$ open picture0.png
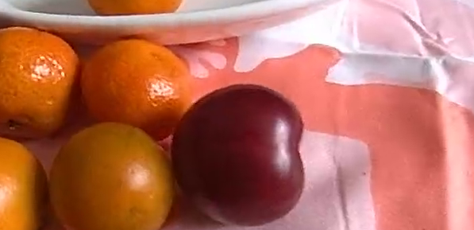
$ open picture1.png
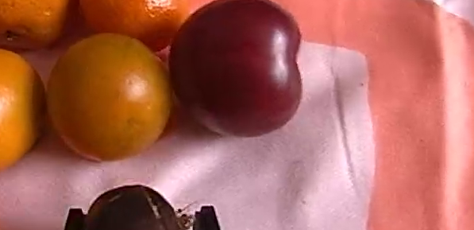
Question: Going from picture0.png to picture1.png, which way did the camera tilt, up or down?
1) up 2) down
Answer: 2) down

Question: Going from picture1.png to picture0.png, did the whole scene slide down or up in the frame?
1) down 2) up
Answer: 1) down

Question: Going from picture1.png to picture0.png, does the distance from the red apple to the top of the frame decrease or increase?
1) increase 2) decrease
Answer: 1) increase

